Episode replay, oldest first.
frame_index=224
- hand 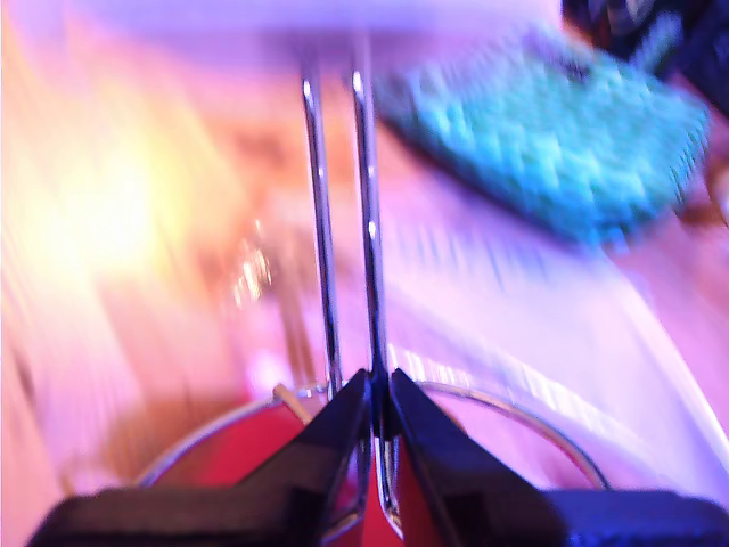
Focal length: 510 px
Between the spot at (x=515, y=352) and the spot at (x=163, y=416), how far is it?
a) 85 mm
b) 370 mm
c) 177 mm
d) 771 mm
c
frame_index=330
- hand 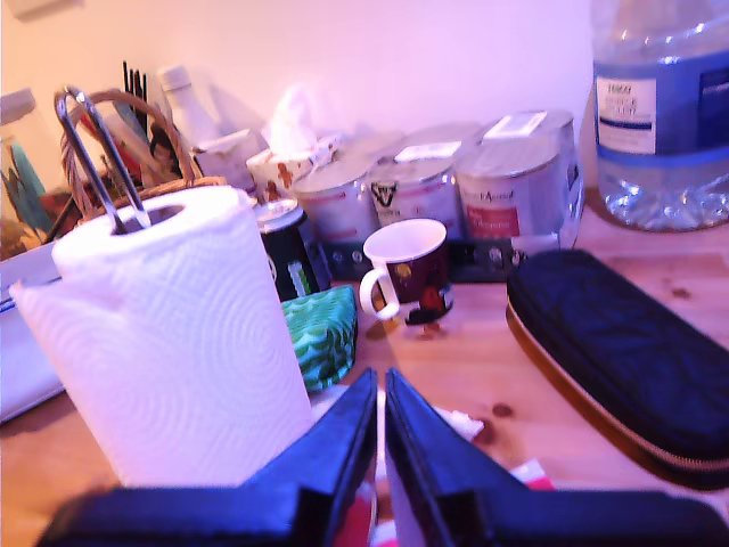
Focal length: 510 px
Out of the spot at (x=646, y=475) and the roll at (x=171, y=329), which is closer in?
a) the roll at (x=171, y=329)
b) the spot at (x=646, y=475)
a
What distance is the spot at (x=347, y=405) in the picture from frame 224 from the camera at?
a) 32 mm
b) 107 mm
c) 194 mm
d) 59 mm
b
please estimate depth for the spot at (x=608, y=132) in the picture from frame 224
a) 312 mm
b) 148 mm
a
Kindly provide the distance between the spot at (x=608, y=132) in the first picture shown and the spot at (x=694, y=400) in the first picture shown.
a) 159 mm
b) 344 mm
a
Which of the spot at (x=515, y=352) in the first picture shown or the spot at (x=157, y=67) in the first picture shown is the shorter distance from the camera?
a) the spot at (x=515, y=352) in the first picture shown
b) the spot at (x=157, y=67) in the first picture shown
a
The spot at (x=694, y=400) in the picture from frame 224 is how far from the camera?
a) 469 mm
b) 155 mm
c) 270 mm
c
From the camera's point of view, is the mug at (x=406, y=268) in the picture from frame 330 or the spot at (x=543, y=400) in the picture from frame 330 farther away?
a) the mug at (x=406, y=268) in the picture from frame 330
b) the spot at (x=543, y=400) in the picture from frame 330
a
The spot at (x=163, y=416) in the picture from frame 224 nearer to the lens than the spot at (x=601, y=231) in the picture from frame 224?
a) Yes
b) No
a
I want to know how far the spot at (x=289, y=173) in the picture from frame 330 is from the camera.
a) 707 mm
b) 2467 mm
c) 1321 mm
a
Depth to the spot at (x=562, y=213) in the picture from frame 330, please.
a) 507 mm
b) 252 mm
a
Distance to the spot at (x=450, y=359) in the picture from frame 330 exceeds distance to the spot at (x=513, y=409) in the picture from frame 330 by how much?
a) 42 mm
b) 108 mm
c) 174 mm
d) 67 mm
d
